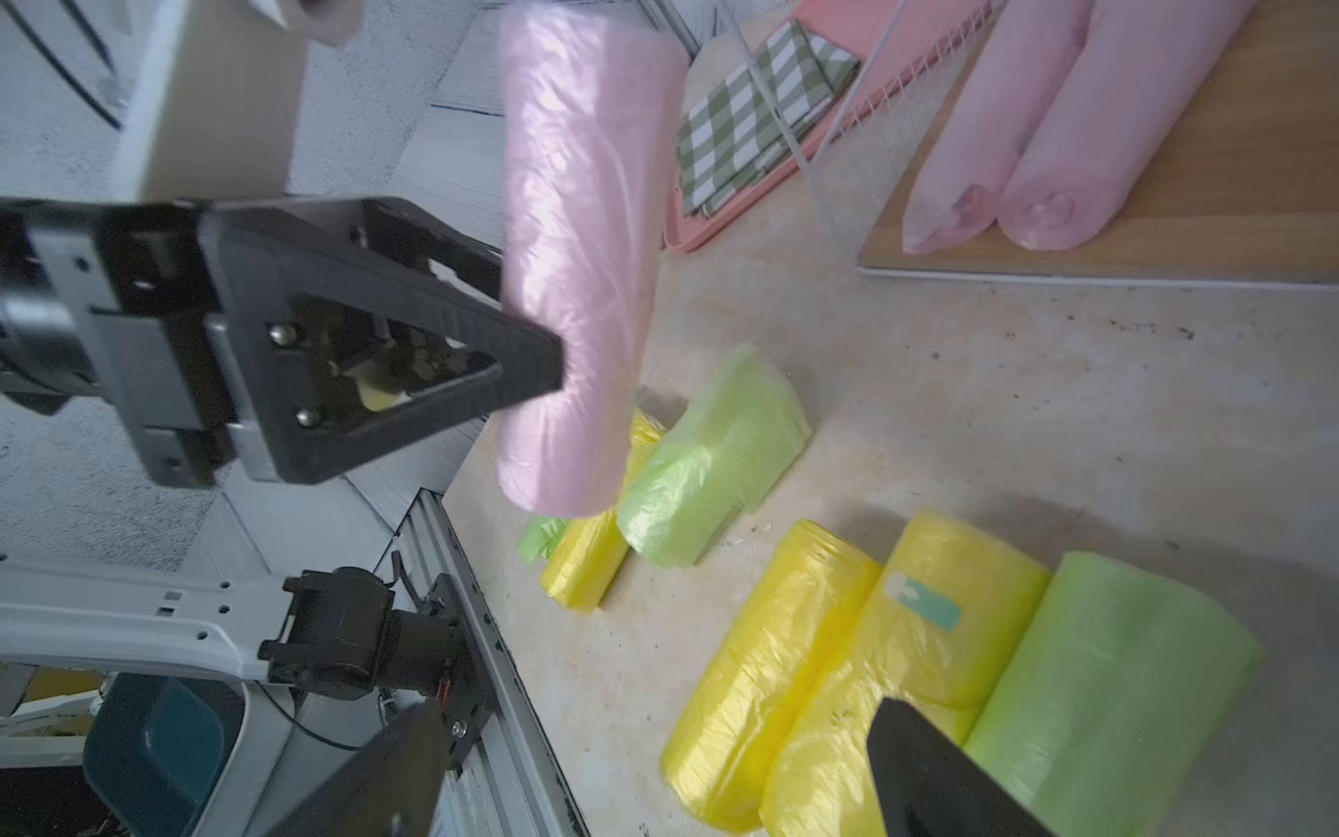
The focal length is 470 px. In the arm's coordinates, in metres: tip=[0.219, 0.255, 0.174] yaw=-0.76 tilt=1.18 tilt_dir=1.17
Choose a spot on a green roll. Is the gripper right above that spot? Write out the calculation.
Green roll: pixel (1132, 664)
Spot straight below the gripper: (915, 749)
Gap right in the picture ~ 0.077 m
Gap up in the picture ~ 0.016 m
Picture right, in the arm's axes = (cos(yaw), sin(yaw)) = (cos(-0.76), sin(-0.76)) = (0.725, -0.689)
Picture up, in the arm's axes = (-sin(yaw), cos(yaw)) = (0.689, 0.725)
Move = gap right * picture right + gap up * picture up = 0.077 * (0.725, -0.689) + 0.016 * (0.689, 0.725) = (0.067, -0.041) m
Goal = tip + move = (0.219, 0.255) + (0.067, -0.041) = (0.286, 0.214) m
Distance to move = sqrt(0.067**2 + (-0.041)**2) = 0.079 m
Lined up (within 0.02 m)? 0.079 >= 0.02, so no
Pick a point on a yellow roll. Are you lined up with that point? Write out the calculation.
Yellow roll: pixel (950, 605)
Spot straight below the gripper: (915, 749)
Gap right in the picture ~ 0.037 m
Gap up in the picture ~ 0.038 m
Picture right, in the arm's axes = (cos(yaw), sin(yaw)) = (cos(-0.76), sin(-0.76)) = (0.725, -0.689)
Picture up, in the arm's axes = (-sin(yaw), cos(yaw)) = (0.689, 0.725)
Move = gap right * picture right + gap up * picture up = 0.037 * (0.725, -0.689) + 0.038 * (0.689, 0.725) = (0.053, 0.002) m
Goal = tip + move = (0.219, 0.255) + (0.053, 0.002) = (0.272, 0.257) m
Distance to move = sqrt(0.053**2 + 0.002**2) = 0.053 m
Lined up (within 0.02 m)? 0.053 >= 0.02, so no
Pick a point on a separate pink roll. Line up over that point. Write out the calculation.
Separate pink roll: pixel (593, 74)
Spot straight below the gripper: (915, 749)
Gap right in the picture ~ 0.028 m (as if seen from straight overhead; perspective puts the point's pixel left of the landing spot)
Gap up in the picture ~ 0.111 m
Picture right, in the arm's axes = (cos(yaw), sin(yaw)) = (cos(-0.76), sin(-0.76)) = (0.725, -0.689)
Picture up, in the arm's axes = (-sin(yaw), cos(yaw)) = (0.689, 0.725)
Move = gap right * picture right + gap up * picture up = 0.028 * (0.725, -0.689) + 0.111 * (0.689, 0.725) = (0.097, 0.061) m
Goal = tip + move = (0.219, 0.255) + (0.097, 0.061) = (0.316, 0.316) m
Distance to move = sqrt(0.097**2 + 0.061**2) = 0.115 m
Lined up before moving (within 0.02 m)? 0.115 >= 0.02, so no
